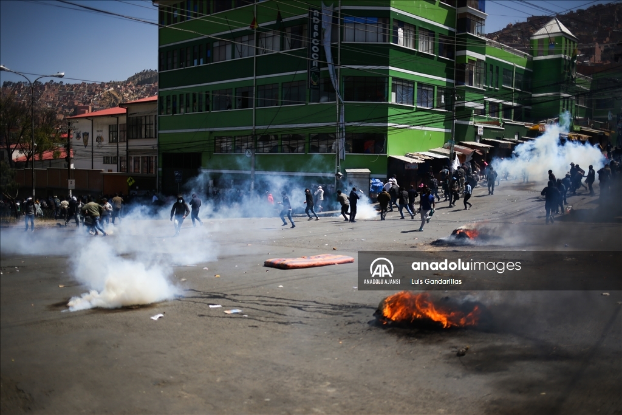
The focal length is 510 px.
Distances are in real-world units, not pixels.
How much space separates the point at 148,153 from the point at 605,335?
4575 cm

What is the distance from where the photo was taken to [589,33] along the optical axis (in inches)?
492

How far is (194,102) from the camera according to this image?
140 ft

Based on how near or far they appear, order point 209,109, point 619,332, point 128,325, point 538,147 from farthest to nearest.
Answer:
point 209,109, point 538,147, point 128,325, point 619,332

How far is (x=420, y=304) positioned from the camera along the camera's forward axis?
8062 millimetres

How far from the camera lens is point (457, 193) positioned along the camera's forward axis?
25.4m

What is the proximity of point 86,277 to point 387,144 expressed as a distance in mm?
24373

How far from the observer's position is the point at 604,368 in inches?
241

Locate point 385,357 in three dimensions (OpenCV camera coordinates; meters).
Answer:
(1.01, 2.03, 6.91)

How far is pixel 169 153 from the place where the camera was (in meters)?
45.4

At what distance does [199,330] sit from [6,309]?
273 centimetres

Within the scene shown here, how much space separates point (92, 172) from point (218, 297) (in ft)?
48.7

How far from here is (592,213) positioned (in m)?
16.7

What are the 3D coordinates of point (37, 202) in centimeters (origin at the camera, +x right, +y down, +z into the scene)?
(-579, -10, 1079)

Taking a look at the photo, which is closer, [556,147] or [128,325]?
[128,325]

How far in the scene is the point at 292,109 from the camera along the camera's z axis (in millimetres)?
35469

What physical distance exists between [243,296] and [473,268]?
18.0ft

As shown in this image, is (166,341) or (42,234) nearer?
(166,341)

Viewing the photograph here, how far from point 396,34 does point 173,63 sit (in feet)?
69.1

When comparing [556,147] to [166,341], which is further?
[556,147]

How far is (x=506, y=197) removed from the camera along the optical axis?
25.8 m

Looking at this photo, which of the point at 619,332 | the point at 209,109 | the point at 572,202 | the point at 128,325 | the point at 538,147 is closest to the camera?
the point at 619,332

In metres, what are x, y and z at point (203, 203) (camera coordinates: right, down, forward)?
(-7.24, -0.25, 34.38)
